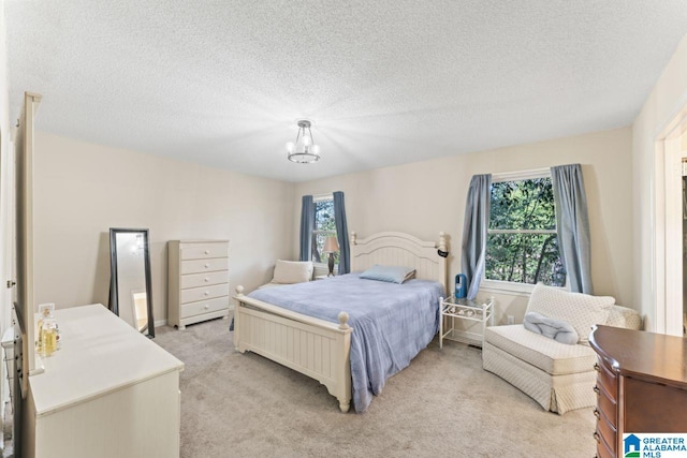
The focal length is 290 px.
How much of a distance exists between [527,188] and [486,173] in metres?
0.48

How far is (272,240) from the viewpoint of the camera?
5.50 m

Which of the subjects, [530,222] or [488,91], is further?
[530,222]

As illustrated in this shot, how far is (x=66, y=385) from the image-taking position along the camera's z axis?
1.07 m

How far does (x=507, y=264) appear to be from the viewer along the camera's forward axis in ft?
11.6

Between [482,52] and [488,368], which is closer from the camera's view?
[482,52]

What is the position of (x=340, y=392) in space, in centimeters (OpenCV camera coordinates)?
(-2, 121, 216)

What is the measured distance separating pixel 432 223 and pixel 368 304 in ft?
6.01

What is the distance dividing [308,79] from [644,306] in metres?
3.14

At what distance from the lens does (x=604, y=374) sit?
1.13 metres

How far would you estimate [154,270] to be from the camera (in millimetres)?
4000

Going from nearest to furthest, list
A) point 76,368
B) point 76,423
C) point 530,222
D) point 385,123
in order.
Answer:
1. point 76,423
2. point 76,368
3. point 385,123
4. point 530,222

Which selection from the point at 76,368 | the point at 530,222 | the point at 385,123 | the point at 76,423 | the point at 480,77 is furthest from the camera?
the point at 530,222

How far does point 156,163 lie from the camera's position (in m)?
3.97

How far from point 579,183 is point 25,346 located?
13.6 feet

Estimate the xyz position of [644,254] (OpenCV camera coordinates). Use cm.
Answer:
(241, 21, 232)

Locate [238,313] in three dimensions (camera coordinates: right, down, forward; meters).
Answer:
(-1.12, 0.91, 3.10)

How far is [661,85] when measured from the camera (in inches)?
74.1

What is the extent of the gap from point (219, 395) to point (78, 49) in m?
2.52

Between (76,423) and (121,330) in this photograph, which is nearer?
(76,423)

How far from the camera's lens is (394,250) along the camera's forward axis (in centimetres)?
425

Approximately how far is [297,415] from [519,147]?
3.51 metres

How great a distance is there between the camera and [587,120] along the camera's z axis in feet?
8.63
